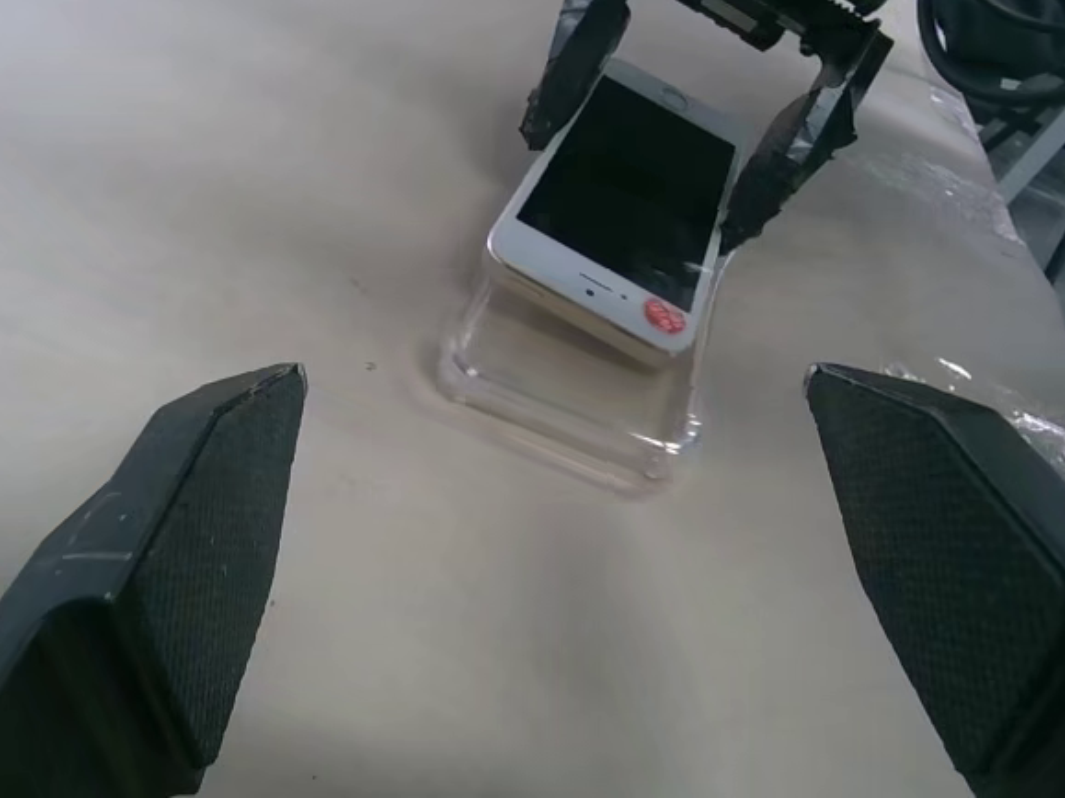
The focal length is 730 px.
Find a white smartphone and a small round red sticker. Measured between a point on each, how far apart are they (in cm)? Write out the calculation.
White smartphone: pixel (606, 236), depth ≈ 18.2 cm
Small round red sticker: pixel (663, 315), depth ≈ 17.2 cm
Difference across the image ≈ 2.4 cm
Depth difference = 18.2 − 17.2 = 1.0 cm
Total distance = √(difference across the image² + depth difference²) = √(2.4² + 1.0²) = 2.6 cm
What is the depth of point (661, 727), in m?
0.11
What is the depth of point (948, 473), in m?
0.07
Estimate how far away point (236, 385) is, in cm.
8.7
